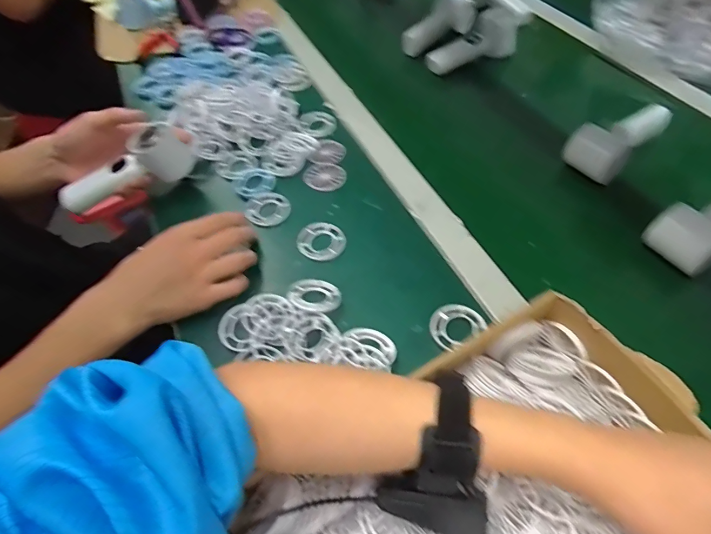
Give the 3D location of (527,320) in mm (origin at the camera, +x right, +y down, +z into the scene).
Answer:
(144, 44, 358)

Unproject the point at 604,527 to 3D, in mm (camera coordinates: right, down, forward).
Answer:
(163, 171, 282)

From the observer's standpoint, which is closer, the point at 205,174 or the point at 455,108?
the point at 205,174

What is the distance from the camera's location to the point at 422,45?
0.764 metres

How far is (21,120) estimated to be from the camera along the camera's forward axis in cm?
126.7

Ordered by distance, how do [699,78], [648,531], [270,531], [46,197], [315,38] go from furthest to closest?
[315,38] → [699,78] → [46,197] → [270,531] → [648,531]

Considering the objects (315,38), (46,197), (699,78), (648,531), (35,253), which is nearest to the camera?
(648,531)

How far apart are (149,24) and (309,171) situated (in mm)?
559

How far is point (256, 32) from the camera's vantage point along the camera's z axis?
0.822m

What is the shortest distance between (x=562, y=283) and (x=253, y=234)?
41.6 cm

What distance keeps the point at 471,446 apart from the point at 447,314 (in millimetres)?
196

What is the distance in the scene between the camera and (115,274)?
16.40 inches

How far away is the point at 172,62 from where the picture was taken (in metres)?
0.754

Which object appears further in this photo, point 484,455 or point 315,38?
point 315,38

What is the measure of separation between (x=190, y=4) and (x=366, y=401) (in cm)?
91.2

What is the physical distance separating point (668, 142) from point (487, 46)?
0.421 meters

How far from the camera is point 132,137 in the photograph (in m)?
0.547

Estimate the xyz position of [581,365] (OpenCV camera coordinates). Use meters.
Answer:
(0.188, 0.082, 0.358)

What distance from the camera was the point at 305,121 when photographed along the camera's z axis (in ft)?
2.176

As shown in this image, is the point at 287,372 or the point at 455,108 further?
the point at 455,108

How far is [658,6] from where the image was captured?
0.707m

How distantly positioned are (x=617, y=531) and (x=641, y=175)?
815 mm

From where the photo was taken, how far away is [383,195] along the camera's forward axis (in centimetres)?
55.8
